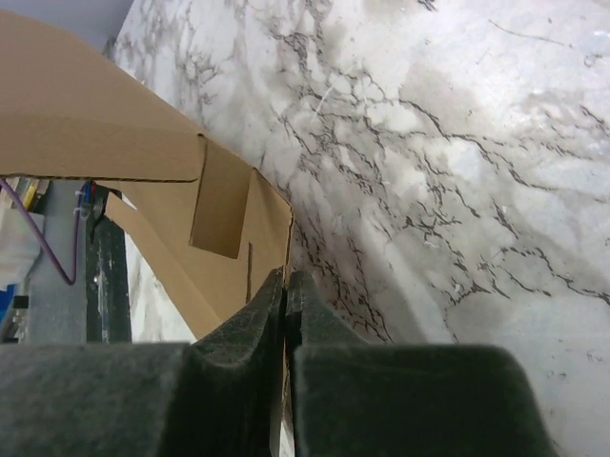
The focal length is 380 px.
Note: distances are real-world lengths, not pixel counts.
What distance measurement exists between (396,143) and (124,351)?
0.557ft

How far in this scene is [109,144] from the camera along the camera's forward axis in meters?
0.124

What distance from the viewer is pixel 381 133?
0.191 m

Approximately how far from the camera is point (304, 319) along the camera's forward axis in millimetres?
93

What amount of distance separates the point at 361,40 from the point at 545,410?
0.646ft

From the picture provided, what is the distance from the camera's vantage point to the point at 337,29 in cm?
22.9

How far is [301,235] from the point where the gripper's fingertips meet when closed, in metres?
0.073

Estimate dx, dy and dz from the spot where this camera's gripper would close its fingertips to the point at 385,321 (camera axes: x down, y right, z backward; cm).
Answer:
(2.3, 4.3, -2.1)

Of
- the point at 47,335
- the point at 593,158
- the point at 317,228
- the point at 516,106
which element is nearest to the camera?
the point at 593,158

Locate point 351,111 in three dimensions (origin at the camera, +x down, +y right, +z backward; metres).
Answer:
(-0.066, 0.025, -0.209)

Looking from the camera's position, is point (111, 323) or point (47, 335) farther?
point (47, 335)

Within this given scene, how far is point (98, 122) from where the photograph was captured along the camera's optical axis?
0.402 ft

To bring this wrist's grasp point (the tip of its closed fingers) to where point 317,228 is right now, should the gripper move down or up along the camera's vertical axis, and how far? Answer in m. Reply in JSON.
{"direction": "up", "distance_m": 0.019}

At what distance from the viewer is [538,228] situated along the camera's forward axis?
13.3cm

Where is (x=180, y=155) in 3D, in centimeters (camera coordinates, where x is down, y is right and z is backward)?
(-2.8, -4.8, -14.1)

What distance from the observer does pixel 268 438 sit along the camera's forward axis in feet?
0.230

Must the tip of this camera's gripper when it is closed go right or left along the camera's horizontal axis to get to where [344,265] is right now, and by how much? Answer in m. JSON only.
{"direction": "right", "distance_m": 0.026}

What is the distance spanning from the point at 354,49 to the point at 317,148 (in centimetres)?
6.0

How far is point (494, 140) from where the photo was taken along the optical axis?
14.9 cm

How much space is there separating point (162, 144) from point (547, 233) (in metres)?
0.141

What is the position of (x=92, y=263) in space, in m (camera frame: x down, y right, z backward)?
(0.045, -0.291, -0.506)

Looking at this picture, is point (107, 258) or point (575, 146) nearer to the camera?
point (575, 146)

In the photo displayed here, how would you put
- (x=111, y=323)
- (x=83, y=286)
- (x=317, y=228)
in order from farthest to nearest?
1. (x=83, y=286)
2. (x=111, y=323)
3. (x=317, y=228)

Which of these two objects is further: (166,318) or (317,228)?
(166,318)

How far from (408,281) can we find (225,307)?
13.1cm

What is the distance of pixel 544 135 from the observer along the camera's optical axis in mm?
136

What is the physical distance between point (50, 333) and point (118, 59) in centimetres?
47.3
